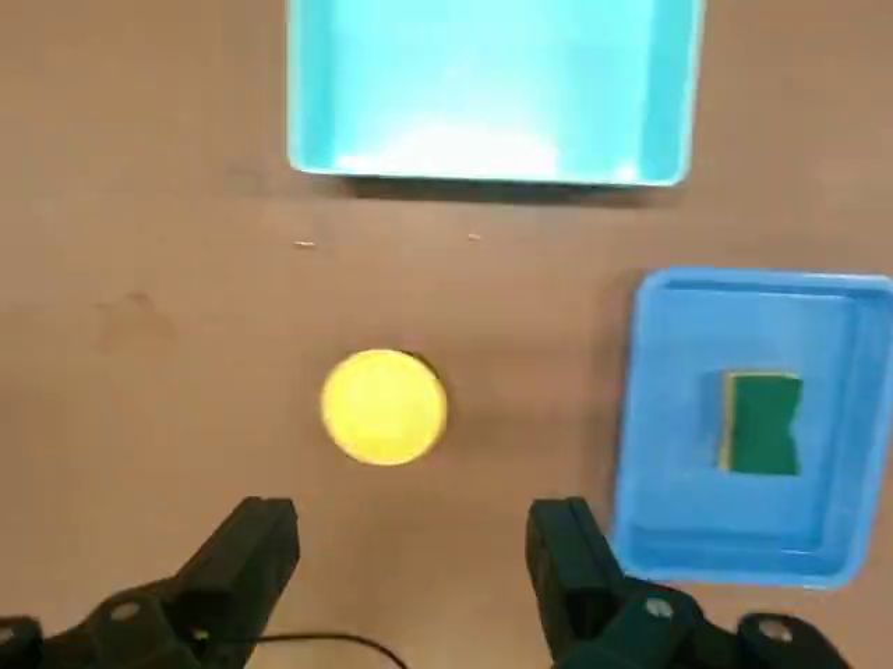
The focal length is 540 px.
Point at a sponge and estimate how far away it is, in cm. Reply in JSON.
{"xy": [761, 400], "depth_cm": 54.0}
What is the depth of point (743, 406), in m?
0.542
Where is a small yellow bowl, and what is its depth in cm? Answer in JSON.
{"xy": [383, 400], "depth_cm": 55.0}
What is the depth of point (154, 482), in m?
0.605
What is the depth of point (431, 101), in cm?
52.4
